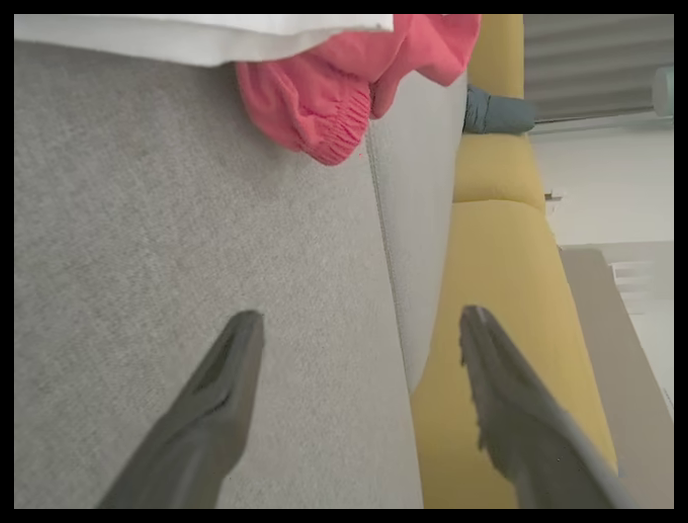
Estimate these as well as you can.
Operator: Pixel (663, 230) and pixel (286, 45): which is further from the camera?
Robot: pixel (663, 230)
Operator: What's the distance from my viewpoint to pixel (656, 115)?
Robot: 3.29m
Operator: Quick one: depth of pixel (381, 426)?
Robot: 0.38m
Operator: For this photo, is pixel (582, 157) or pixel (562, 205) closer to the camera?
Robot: pixel (562, 205)
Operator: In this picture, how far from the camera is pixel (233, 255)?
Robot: 0.19m
